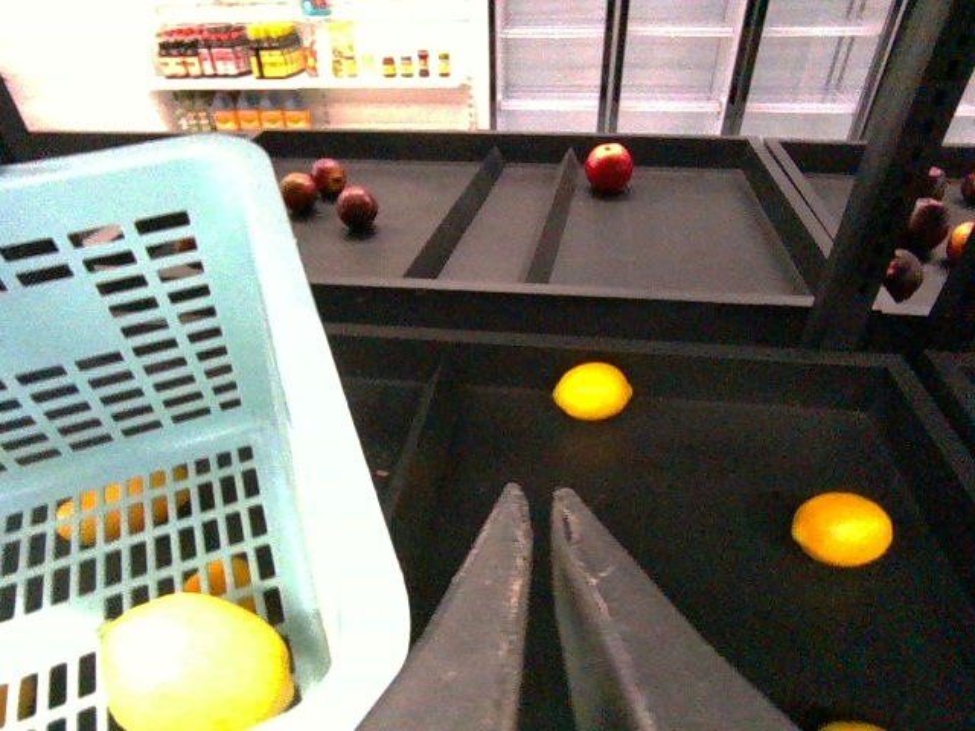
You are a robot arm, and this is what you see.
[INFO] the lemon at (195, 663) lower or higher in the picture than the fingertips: lower
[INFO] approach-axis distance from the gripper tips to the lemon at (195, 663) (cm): 8.9
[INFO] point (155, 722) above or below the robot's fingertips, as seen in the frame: below
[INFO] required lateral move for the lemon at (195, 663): left
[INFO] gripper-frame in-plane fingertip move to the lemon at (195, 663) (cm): 13.7 to the left / 17.4 down
